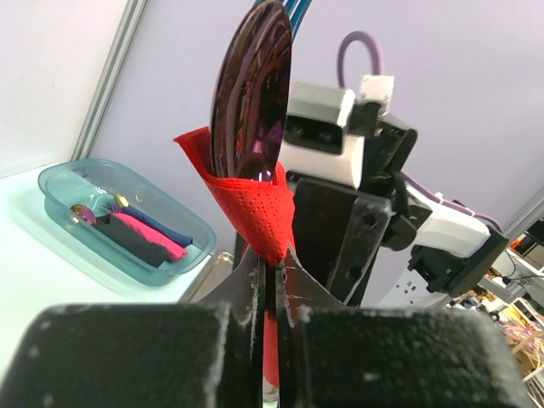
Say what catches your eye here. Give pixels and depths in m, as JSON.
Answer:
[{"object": "bowl", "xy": [251, 93], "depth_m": 0.100}, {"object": "red roll", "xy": [262, 208], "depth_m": 0.108}]

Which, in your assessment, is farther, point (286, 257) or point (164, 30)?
point (164, 30)

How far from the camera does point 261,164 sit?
11.7cm

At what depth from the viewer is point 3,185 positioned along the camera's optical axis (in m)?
0.67

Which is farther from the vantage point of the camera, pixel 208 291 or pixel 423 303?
pixel 208 291

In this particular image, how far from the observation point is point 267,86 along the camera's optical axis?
104 millimetres

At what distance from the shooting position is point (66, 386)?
0.03 m

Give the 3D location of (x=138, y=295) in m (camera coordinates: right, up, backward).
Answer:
(-0.263, -0.171, -0.636)

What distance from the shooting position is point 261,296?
0.09 metres

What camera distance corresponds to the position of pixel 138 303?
2.045 ft

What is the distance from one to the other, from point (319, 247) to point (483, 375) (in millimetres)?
199

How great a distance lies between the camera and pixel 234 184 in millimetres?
102

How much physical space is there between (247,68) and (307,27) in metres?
0.74

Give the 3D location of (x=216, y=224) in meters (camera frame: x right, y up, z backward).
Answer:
(-0.163, -0.051, -0.923)

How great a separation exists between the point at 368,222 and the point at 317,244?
0.04m

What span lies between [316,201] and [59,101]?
2.427ft

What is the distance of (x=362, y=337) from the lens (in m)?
0.03
